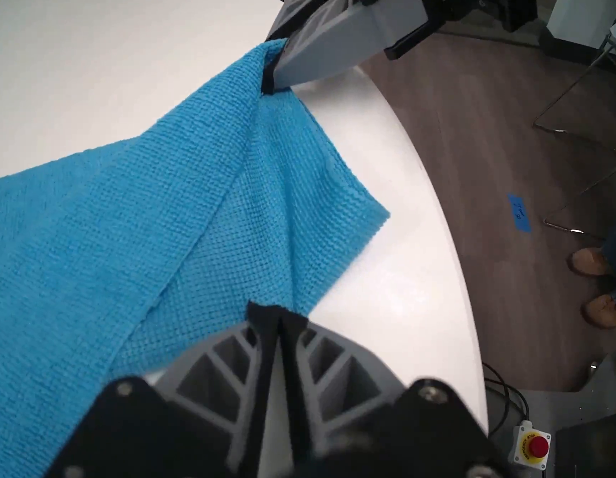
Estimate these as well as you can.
Operator: Looking at this photo, what's the depth of the point at column 268, row 129? Reply in plain English.
Robot: The camera sees the point at column 268, row 129 at a depth of 170 mm.
Operator: The point at column 93, row 370 — depth? Reply in plain English.
Robot: Seen from the camera, the point at column 93, row 370 lies at a depth of 112 mm.
Operator: am i right that the point at column 576, row 179 is further from camera than the point at column 243, row 251
Robot: Yep.
Operator: please estimate depth for the point at column 416, row 29
Reply in plain English.
Robot: In this image, the depth of the point at column 416, row 29 is roughly 159 mm.
Operator: Report the depth difference of the point at column 568, row 475 with respect to the point at column 145, row 367. Reply in plain English.
Robot: The depth of the point at column 568, row 475 exceeds that of the point at column 145, row 367 by 448 mm.
